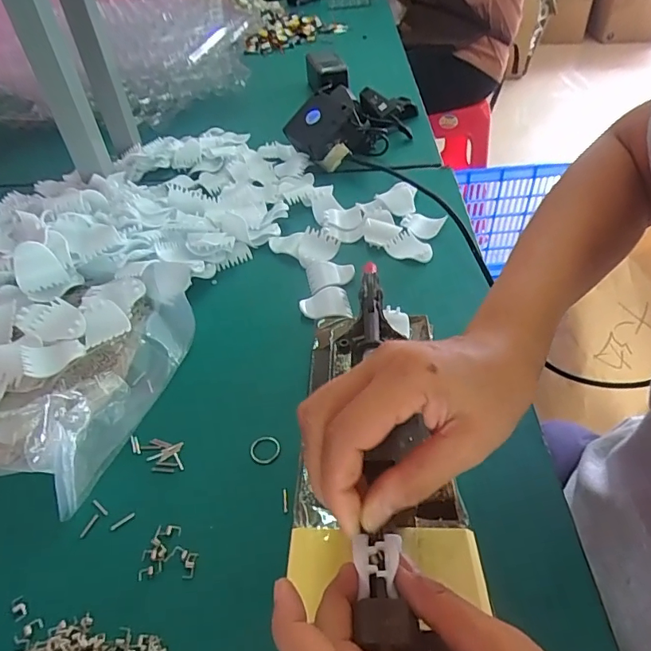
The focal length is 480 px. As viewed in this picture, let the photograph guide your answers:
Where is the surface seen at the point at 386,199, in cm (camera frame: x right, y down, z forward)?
(7.0, -14.6, 55.4)

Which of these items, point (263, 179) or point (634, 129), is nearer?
point (634, 129)

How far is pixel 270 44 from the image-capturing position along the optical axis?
1066 millimetres

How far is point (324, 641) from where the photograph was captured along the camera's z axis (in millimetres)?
187

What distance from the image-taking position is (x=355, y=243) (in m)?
0.502

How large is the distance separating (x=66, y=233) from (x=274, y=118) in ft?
1.766

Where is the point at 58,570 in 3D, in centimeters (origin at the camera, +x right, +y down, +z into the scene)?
(-16.0, 14.7, 28.8)

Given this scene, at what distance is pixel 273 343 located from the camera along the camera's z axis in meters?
0.418

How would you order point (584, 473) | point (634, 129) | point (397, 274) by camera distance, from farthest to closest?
1. point (397, 274)
2. point (584, 473)
3. point (634, 129)

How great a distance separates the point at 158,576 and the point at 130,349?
0.615 ft

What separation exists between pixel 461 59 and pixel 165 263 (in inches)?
52.43

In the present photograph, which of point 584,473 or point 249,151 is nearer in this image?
point 584,473

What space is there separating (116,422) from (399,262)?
0.292 meters

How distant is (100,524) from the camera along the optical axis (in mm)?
307

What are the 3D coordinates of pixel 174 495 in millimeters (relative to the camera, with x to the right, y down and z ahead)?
(-100, 113, 318)

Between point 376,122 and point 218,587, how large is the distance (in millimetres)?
613

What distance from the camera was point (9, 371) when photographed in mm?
381

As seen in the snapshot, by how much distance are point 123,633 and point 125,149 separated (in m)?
0.586

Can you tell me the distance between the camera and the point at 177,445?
0.344 m

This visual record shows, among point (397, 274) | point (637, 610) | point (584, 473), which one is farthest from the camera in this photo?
point (397, 274)

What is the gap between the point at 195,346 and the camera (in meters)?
0.413

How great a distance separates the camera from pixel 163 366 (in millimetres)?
394

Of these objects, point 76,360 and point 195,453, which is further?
point 76,360
